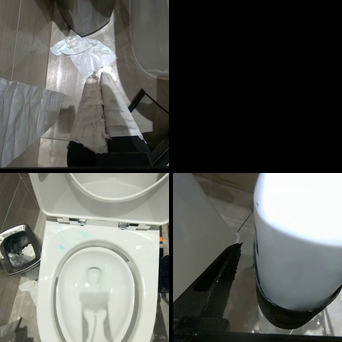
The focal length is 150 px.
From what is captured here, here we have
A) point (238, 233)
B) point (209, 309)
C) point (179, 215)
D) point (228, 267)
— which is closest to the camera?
point (209, 309)

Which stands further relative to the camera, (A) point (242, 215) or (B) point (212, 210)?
(A) point (242, 215)

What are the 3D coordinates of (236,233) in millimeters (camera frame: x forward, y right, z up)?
(329, -42, 50)

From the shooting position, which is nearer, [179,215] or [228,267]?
[228,267]

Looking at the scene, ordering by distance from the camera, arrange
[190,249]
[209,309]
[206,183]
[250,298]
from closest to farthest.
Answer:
[209,309] → [190,249] → [250,298] → [206,183]

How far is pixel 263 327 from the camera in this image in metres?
0.235

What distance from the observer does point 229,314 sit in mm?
248

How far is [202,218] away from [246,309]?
15.1cm

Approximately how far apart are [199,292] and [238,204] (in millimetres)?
340

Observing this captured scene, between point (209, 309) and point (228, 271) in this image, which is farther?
point (228, 271)

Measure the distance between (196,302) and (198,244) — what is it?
0.473 ft

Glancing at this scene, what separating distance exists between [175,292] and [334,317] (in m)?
0.235

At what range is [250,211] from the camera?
0.375 m

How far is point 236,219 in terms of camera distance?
0.360 meters

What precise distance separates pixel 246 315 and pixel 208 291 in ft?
0.593

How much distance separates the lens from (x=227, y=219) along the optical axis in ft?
1.187

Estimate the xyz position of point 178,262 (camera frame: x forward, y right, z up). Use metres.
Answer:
(0.185, -0.087, -0.006)

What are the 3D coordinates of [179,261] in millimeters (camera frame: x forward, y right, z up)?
(184, -87, -5)

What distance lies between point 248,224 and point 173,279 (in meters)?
0.210

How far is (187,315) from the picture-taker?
70 mm

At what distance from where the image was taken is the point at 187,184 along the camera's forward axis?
0.161 m

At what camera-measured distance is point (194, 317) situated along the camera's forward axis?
0.068m

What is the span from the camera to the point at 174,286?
0.190m
